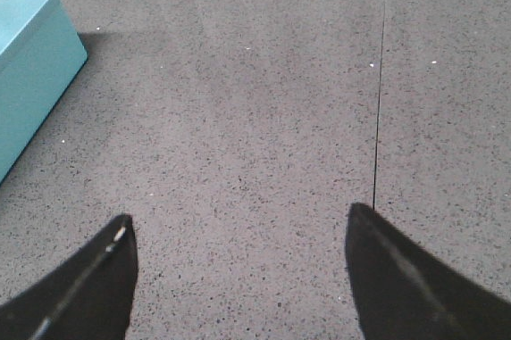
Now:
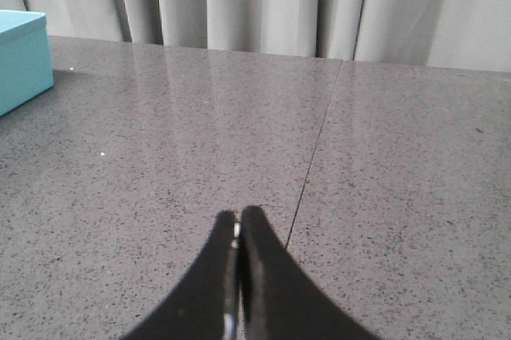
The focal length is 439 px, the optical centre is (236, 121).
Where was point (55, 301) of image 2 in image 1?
[171, 321]
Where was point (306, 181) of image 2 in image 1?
[378, 140]
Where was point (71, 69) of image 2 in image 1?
[98, 29]
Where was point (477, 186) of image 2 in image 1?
out of view
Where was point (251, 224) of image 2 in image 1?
on the gripper
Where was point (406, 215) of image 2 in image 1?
[494, 168]
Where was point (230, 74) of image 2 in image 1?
[264, 0]
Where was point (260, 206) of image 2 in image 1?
[335, 182]
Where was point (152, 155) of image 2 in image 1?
[211, 133]
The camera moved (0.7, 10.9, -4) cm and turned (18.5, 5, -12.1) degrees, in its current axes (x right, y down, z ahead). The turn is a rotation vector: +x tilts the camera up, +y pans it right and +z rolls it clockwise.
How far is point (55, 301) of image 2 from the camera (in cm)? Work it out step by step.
Same point in image 1: (171, 321)
Lens distortion: small
Corrected for the turn = (171, 321) rotated by (-18.5, -5, 12.1) degrees = (41, 507)
Disparity in y = 507 - 301 = 206 px
Pixels from centre = 507 - 121 = 386 px
Depth = (focal length · move down - pixels from centre · move ahead) / disparity = (439 · 10.9 - 386 · (-4)) / 206 = (4785.1 - (-1544)) / 206 = 6329.1 / 206 = 30.7 cm
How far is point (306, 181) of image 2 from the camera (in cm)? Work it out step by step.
Same point in image 1: (378, 140)
Lens distortion: small
Corrected for the turn = (378, 140) rotated by (-18.5, -5, 12.1) degrees = (323, 314)
Disparity in y = 314 - 181 = 133 px
Pixels from centre = 314 - 121 = 193 px
Depth = (focal length · move down - pixels from centre · move ahead) / disparity = (439 · 10.9 - 193 · (-4)) / 133 = (4785.1 - (-772)) / 133 = 5557.1 / 133 = 41.8 cm
